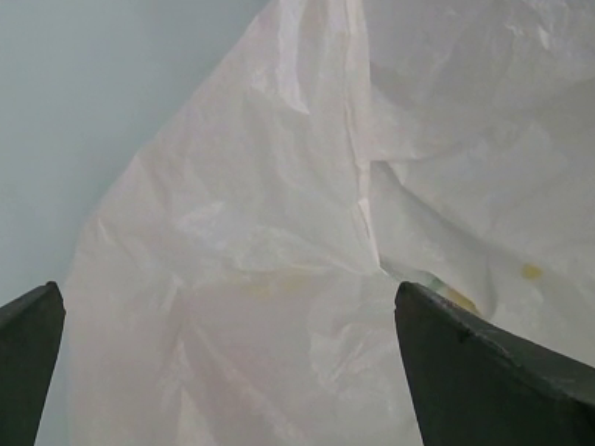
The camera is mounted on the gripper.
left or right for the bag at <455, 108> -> right
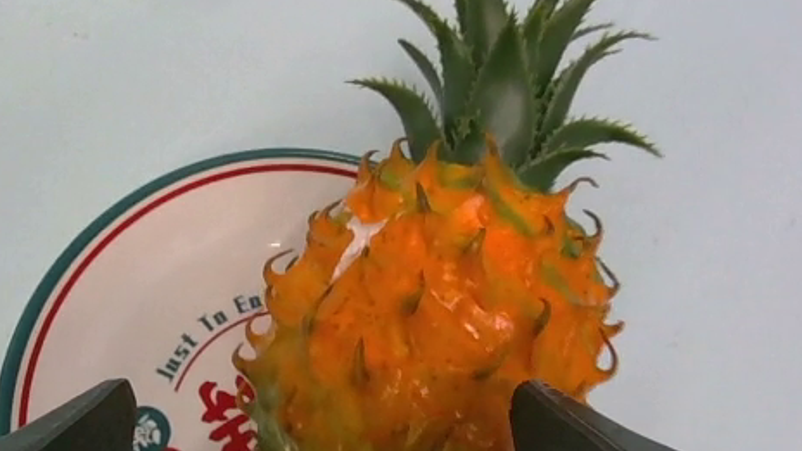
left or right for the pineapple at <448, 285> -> right
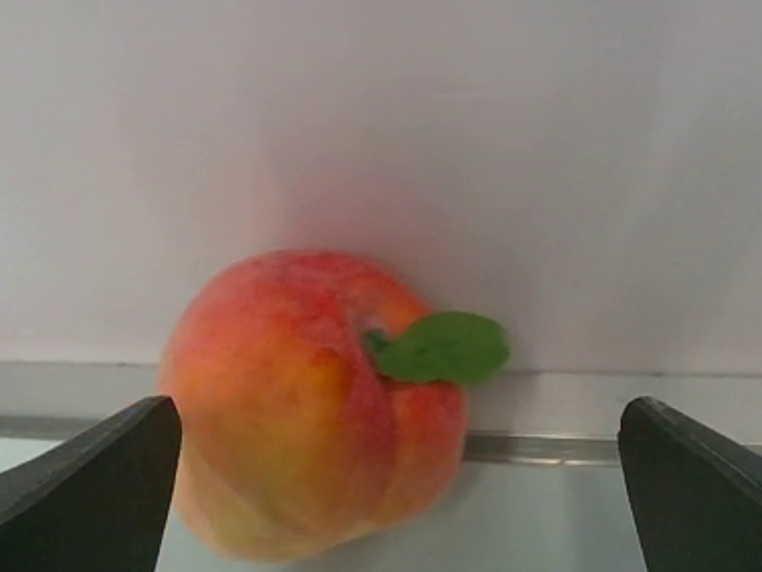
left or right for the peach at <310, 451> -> left
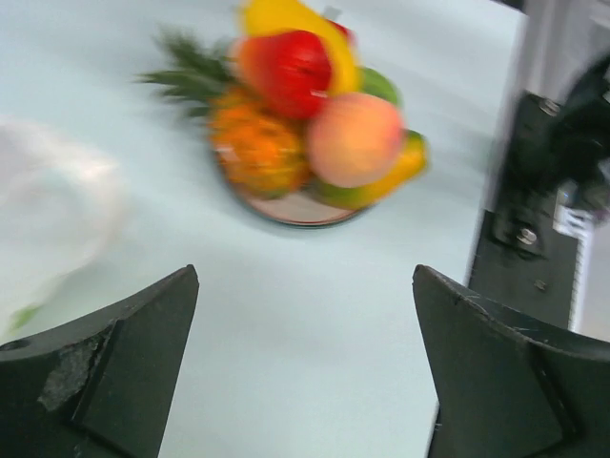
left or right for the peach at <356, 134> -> right
